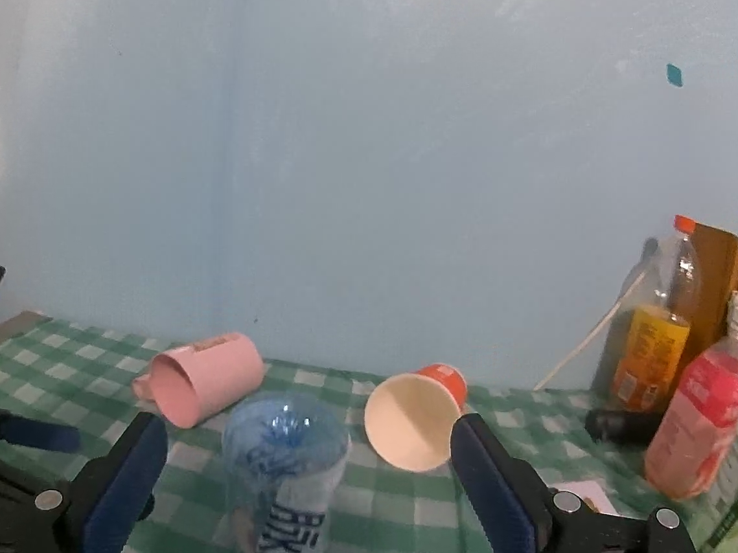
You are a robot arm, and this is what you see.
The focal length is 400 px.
As the camera sees it, on which side, right or left, is the pink cup @ 216,361 free to be touched without a sideways swipe also catching the paper cup @ 411,417?
left
If this image had been mistakenly mirrored left-to-right, on which side of the paper cup @ 411,417 would the pink cup @ 216,361 appear, left or right?
right
